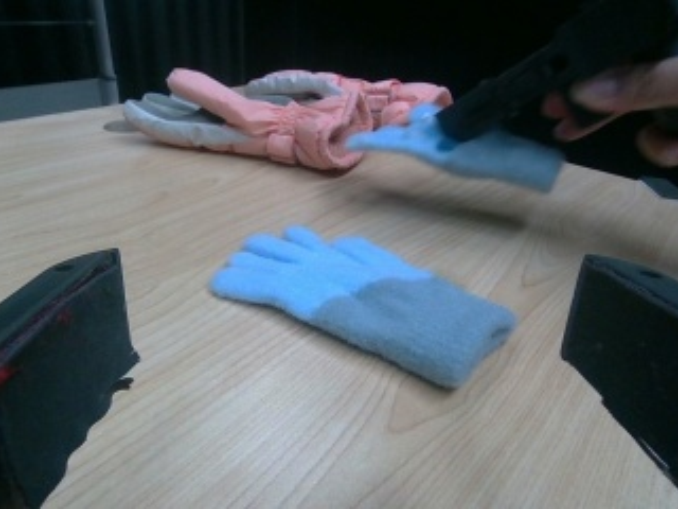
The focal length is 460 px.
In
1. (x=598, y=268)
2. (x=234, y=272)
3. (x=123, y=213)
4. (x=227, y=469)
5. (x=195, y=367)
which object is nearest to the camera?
(x=598, y=268)

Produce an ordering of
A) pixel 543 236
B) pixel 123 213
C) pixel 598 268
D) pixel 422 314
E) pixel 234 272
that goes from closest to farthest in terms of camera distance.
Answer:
1. pixel 598 268
2. pixel 422 314
3. pixel 234 272
4. pixel 123 213
5. pixel 543 236

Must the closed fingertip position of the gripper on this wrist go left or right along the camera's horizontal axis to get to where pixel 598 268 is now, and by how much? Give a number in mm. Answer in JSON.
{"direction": "right", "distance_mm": 46}

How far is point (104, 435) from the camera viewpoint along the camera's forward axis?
14.6 cm

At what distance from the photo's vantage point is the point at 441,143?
0.961 feet

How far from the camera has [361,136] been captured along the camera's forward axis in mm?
319

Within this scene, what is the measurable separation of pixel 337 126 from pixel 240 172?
8.3cm

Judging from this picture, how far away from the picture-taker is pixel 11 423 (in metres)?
0.058

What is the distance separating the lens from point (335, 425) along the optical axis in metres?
0.161

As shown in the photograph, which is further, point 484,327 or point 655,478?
point 484,327

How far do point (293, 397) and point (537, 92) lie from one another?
0.662 feet

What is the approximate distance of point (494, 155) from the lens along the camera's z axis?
0.285 meters

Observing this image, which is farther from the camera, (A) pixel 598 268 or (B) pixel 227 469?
(B) pixel 227 469

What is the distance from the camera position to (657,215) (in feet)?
1.157

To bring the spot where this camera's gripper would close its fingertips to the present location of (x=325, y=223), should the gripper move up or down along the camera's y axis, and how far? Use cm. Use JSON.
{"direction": "up", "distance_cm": 2.7}

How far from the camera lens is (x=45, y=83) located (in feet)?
2.892

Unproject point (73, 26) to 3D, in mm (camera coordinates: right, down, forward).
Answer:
(-544, -466, 895)

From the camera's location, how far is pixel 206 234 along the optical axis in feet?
0.877

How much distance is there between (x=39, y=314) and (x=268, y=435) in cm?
10.5

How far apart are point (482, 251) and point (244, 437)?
0.185 m

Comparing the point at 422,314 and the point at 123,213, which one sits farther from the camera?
the point at 123,213

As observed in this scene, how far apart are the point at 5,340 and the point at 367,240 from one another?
0.698 feet

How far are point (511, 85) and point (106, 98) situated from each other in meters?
0.946

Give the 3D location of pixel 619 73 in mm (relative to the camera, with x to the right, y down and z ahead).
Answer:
(137, -89, 236)

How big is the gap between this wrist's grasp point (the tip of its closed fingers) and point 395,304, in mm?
94

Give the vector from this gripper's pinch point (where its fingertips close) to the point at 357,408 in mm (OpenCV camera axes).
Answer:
(6, 48, 54)

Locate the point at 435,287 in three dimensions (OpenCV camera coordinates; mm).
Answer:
(44, 15, 218)
